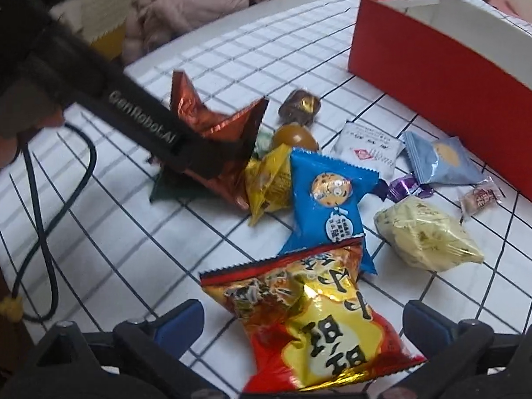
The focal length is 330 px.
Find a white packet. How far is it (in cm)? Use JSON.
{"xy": [364, 146], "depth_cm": 28.2}
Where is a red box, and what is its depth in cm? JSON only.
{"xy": [466, 69], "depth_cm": 26.2}
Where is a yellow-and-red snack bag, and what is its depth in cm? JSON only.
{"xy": [315, 334], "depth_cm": 14.6}
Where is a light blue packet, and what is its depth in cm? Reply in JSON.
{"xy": [444, 162], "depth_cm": 28.0}
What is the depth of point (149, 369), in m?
0.064
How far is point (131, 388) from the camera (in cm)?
5.4
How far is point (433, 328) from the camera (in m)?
0.108
